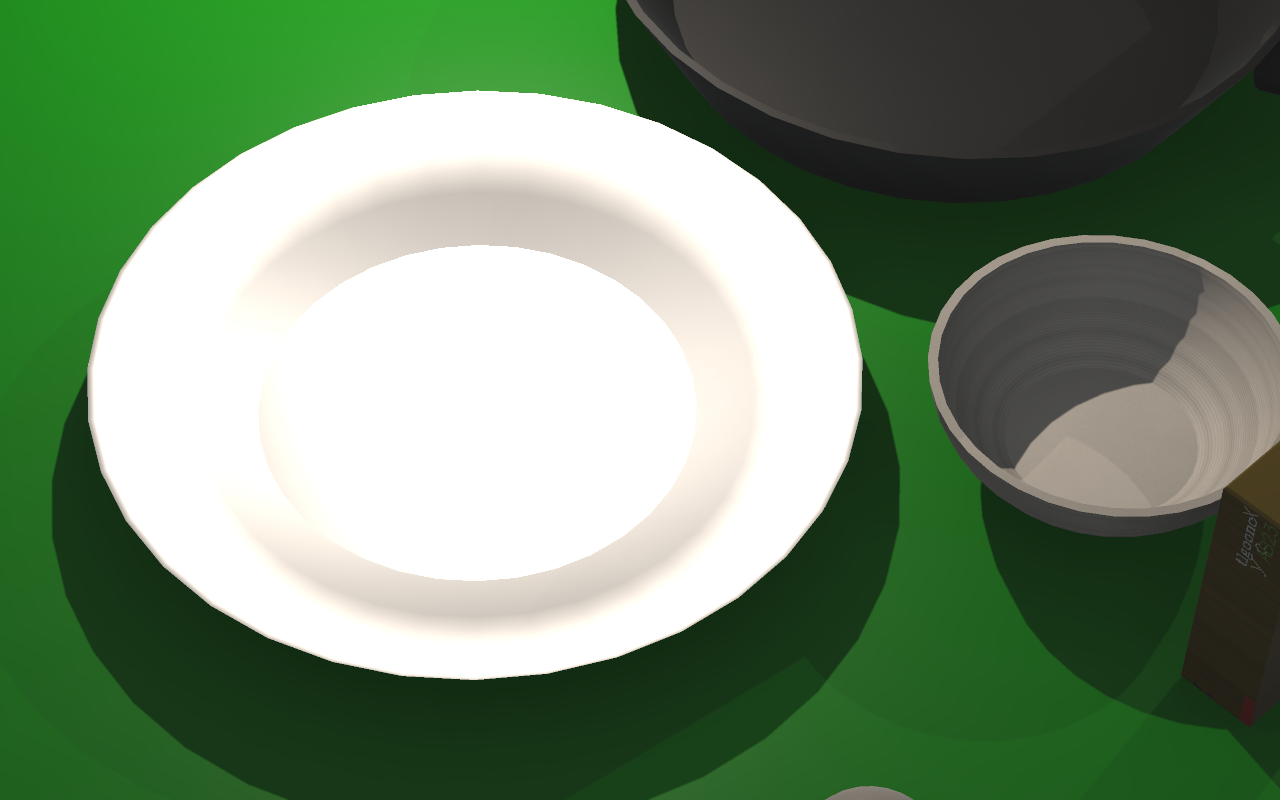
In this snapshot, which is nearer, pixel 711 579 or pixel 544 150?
pixel 711 579

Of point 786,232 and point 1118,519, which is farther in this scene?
point 786,232

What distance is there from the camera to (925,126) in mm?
1120

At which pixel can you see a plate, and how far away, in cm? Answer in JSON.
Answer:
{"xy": [474, 385], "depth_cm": 104.6}

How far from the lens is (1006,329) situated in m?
1.05

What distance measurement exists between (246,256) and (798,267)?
0.17 metres

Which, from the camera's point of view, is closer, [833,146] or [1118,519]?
[1118,519]

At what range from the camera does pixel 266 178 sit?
1.08 metres

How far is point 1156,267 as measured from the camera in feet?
3.43

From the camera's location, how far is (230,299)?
1059 mm

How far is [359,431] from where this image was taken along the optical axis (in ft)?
3.39

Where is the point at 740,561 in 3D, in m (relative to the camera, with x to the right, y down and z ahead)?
(0.029, 0.046, 0.983)

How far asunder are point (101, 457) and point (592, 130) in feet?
0.65

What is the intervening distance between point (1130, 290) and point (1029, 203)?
0.07 metres

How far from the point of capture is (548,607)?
3.230 feet

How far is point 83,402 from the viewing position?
104.5 centimetres

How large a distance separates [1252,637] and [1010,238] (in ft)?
0.64

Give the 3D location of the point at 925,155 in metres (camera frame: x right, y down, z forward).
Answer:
(0.088, -0.076, 1.055)
